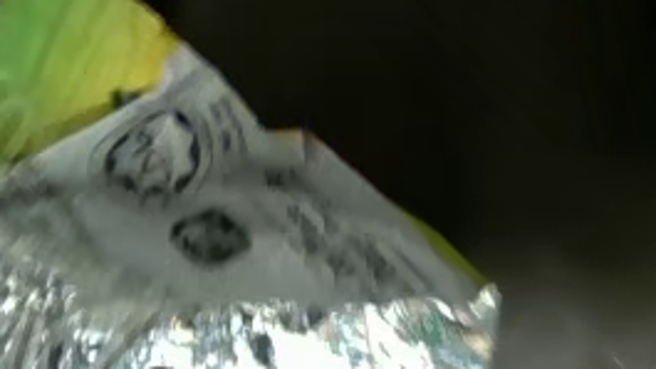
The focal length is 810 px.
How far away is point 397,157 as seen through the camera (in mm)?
113

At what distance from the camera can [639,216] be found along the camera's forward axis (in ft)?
0.372

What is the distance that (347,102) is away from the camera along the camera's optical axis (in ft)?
0.365

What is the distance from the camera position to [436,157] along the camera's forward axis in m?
0.113

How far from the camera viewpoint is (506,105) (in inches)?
4.37

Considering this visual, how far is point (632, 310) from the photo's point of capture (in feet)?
0.381

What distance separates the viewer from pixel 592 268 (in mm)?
115

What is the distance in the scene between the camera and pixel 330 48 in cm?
11.0

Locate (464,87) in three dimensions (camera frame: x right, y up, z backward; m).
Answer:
(0.019, 0.014, -0.111)

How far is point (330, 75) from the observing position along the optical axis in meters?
0.111

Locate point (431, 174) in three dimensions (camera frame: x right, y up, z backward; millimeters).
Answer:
(15, 1, -113)
